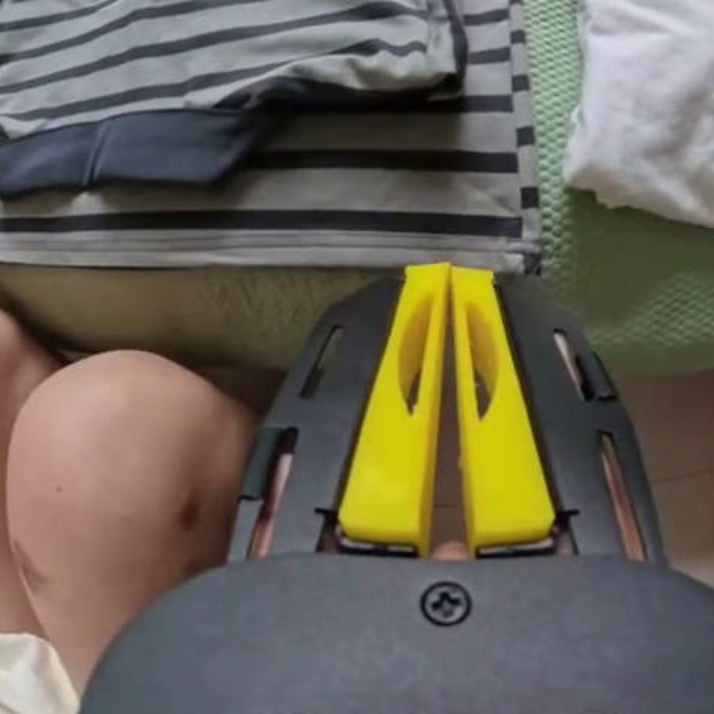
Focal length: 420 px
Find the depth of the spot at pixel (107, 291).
Roughly 0.294 m from the viewpoint.

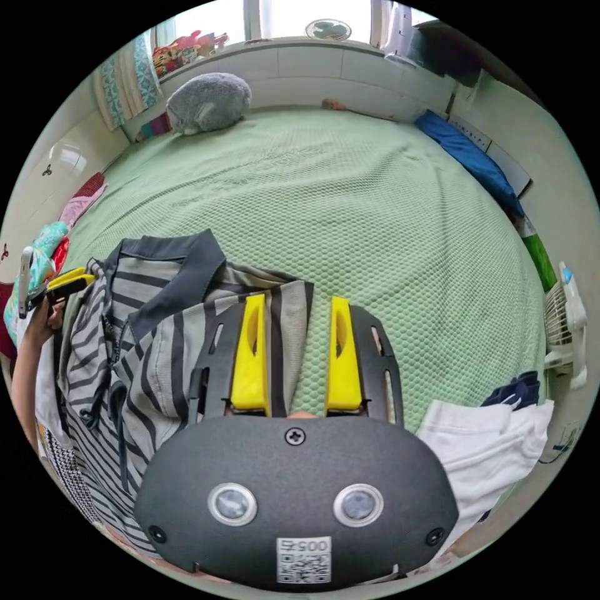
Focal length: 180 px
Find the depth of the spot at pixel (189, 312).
Roughly 0.169 m from the viewpoint.

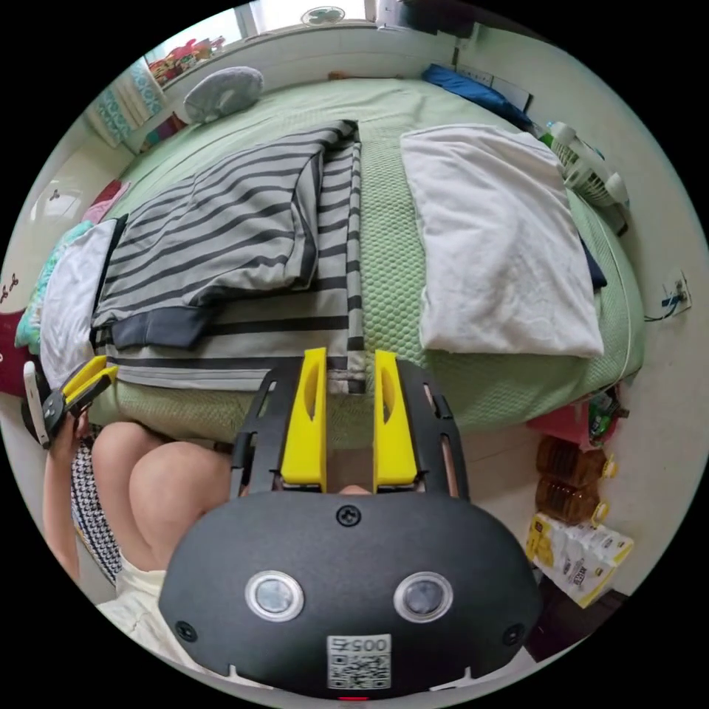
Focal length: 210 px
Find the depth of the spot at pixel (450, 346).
Roughly 0.158 m from the viewpoint.

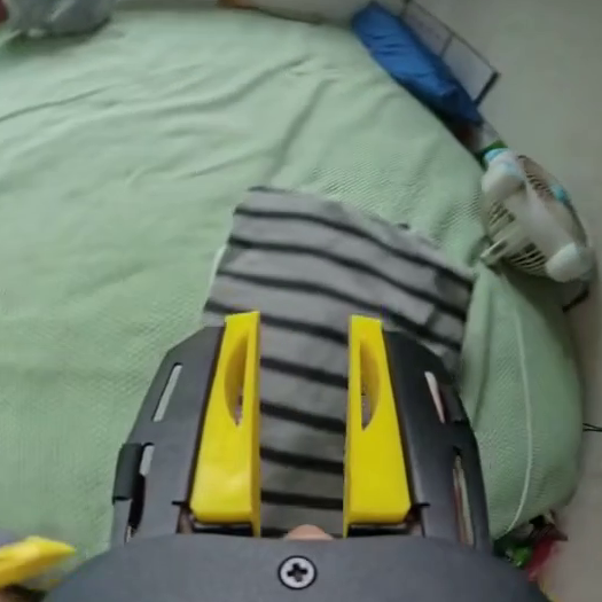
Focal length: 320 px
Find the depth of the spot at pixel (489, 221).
Roughly 0.556 m from the viewpoint.

